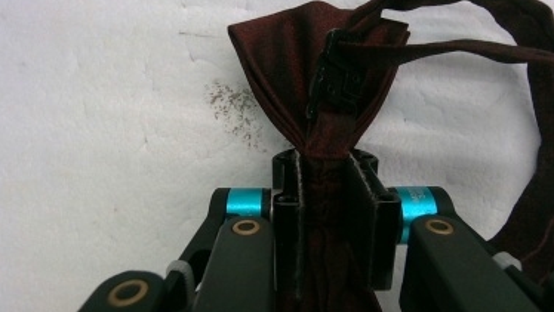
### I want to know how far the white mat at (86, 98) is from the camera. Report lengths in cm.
Estimated at 12.8 cm.

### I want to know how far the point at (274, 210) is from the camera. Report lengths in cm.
Estimated at 7.8 cm.

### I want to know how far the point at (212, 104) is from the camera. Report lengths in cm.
Estimated at 12.1 cm.

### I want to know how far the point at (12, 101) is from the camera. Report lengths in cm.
Estimated at 13.3 cm.

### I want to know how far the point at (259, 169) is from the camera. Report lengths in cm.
Estimated at 11.6 cm.

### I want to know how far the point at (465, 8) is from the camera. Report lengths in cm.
Estimated at 10.2 cm.

